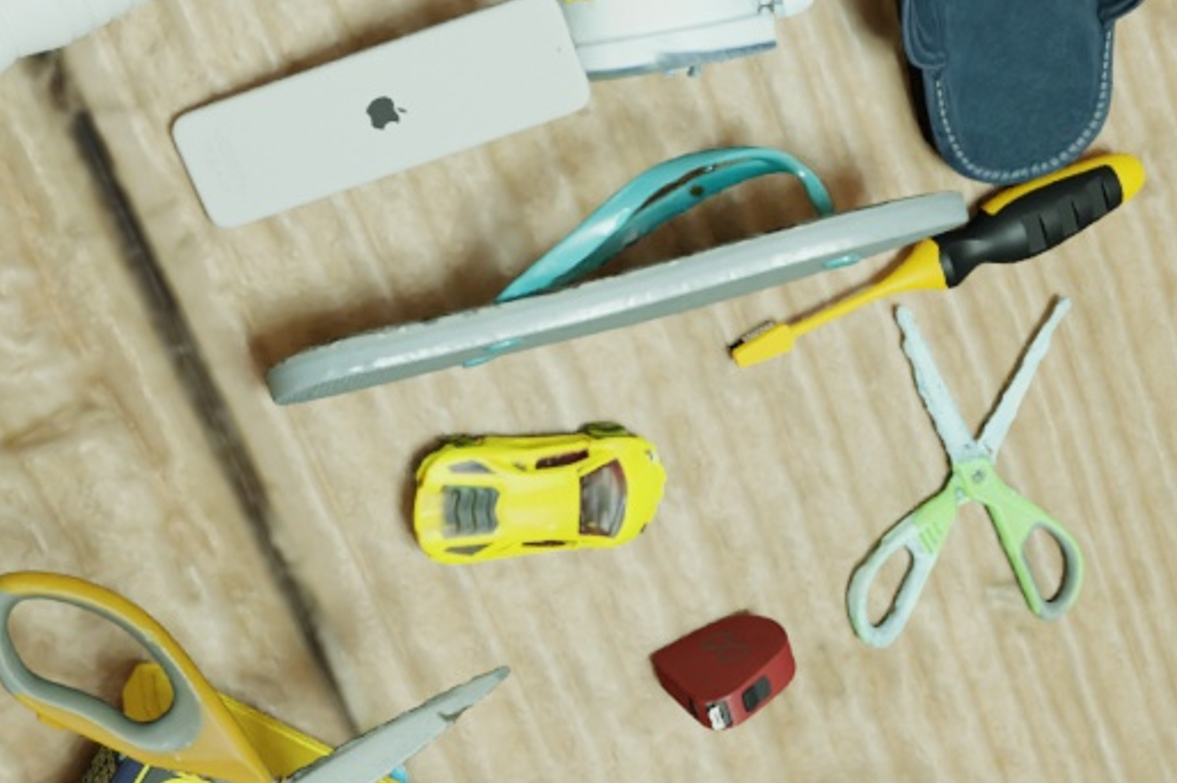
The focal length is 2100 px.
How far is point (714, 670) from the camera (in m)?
0.84
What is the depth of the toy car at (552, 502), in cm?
81.7
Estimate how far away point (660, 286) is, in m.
0.76
